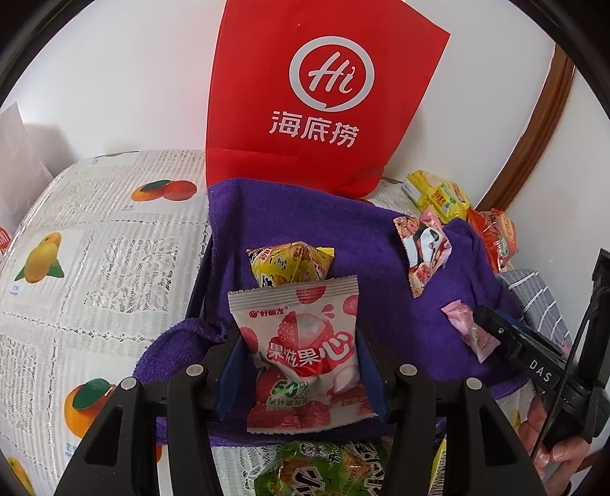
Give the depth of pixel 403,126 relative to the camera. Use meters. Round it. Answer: 0.22
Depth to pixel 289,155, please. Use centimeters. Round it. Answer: 24
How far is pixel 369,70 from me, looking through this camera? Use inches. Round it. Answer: 6
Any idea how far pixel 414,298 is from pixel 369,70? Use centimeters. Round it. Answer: 23
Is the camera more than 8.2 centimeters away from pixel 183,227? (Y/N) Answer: Y
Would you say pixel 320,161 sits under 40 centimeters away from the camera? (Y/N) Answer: Y
